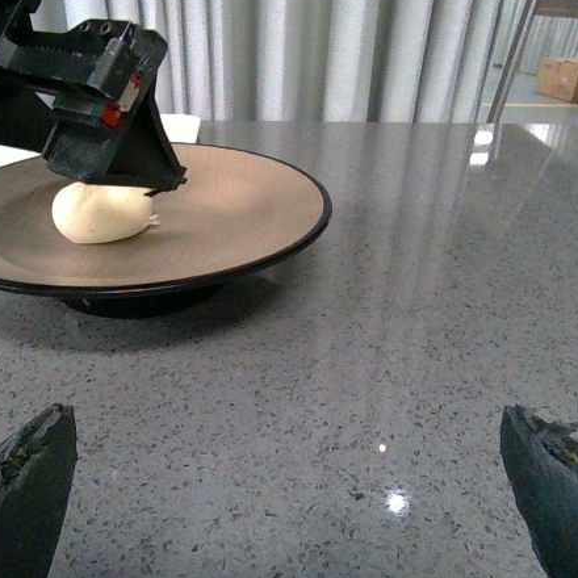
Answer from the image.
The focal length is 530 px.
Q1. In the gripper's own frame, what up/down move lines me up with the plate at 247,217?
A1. 49 millimetres down

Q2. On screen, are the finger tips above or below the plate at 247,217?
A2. below

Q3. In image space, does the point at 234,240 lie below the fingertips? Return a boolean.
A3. false

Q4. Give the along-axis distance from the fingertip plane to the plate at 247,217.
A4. 239 millimetres

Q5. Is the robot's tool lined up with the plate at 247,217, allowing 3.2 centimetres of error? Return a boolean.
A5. false

